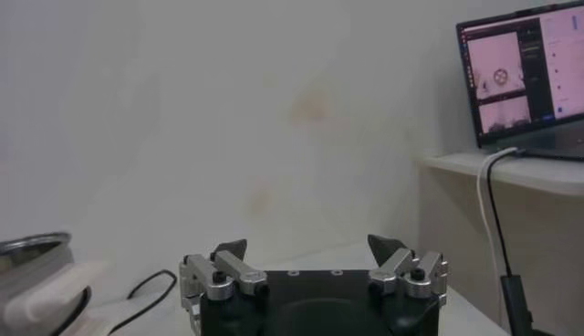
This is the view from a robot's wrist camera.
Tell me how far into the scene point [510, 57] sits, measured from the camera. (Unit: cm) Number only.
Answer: 61.0
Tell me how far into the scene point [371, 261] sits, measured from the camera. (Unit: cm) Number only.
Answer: 58.6
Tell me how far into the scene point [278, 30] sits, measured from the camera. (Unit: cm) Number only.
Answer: 60.9
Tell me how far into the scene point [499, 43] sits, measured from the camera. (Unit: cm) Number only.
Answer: 60.8
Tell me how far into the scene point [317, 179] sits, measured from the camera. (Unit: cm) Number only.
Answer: 66.0
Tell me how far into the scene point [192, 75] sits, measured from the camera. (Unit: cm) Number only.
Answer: 60.1
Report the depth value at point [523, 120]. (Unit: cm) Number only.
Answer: 60.8
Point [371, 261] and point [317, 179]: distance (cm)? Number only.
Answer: 20.2
